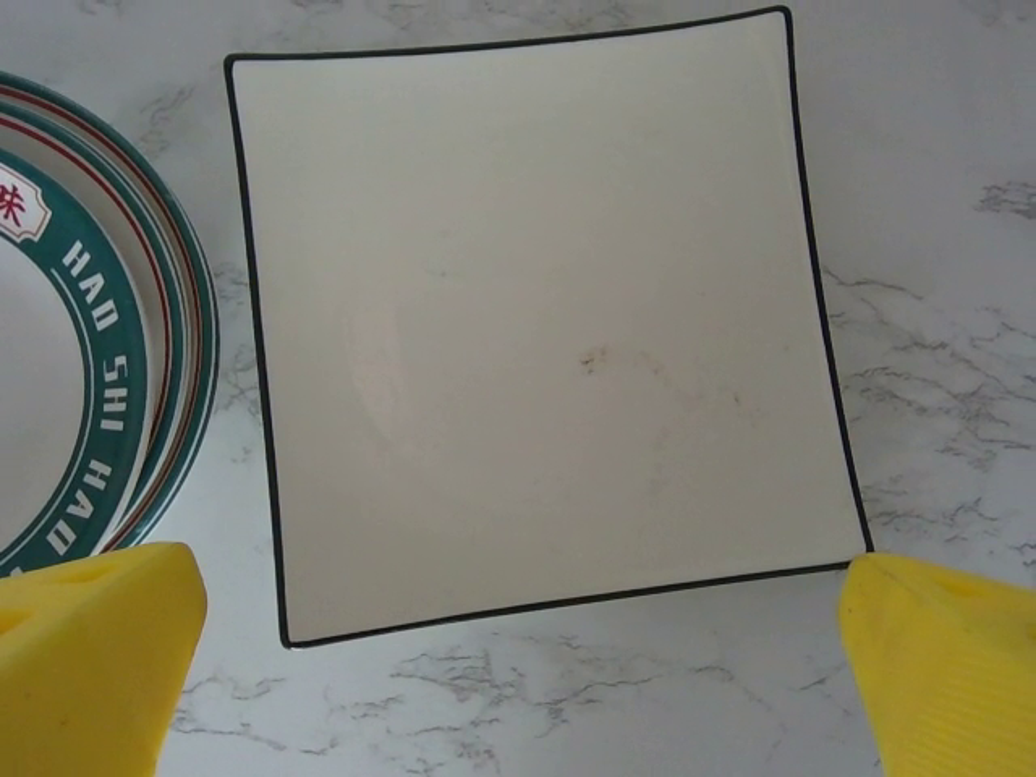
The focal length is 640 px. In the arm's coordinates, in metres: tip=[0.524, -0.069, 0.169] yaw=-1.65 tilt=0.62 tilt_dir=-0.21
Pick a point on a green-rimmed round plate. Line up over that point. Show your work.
Green-rimmed round plate: pixel (73, 343)
Where the gripper would land: (488, 502)
Gap right in the picture ≈ -0.142 m
Gap up in the picture ≈ 0.055 m
Picture right, in the arm's axes = (cos(yaw), sin(yaw)) = (cos(-1.65), sin(-1.65)) = (-0.079, -0.997)
Picture up, in the arm's axes = (-sin(yaw), cos(yaw)) = (0.997, -0.079)
Move = gap right × picture right + gap up × picture up = -0.142 × (-0.079, -0.997) + 0.055 × (0.997, -0.079) = (0.066, 0.137) m
New position = tip + move = (0.524, -0.069) + (0.066, 0.137) = (0.590, 0.068) m
Length of the move = √(0.066² + 0.137²) = 0.152 m
Lined up before moving (within 0.02 m)? 0.152 ≥ 0.02, so no
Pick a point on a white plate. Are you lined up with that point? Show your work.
White plate: pixel (547, 368)
Where the gripper would land: (488, 502)
Gap right in the picture ≈ 0.023 m
Gap up in the picture ≈ 0.052 m
Picture right, in the arm's axes = (cos(yaw), sin(yaw)) = (cos(-1.65), sin(-1.65)) = (-0.079, -0.997)
Picture up, in the arm's axes = (-sin(yaw), cos(yaw)) = (0.997, -0.079)
Move = gap right × picture right + gap up × picture up = 0.023 × (-0.079, -0.997) + 0.052 × (0.997, -0.079) = (0.050, -0.027) m
New position = tip + move = (0.524, -0.069) + (0.050, -0.027) = (0.574, -0.096) m
Length of the move = √(0.050² + (-0.027)²) = 0.057 m
Lined up (within 0.02 m)? 0.057 ≥ 0.02, so no
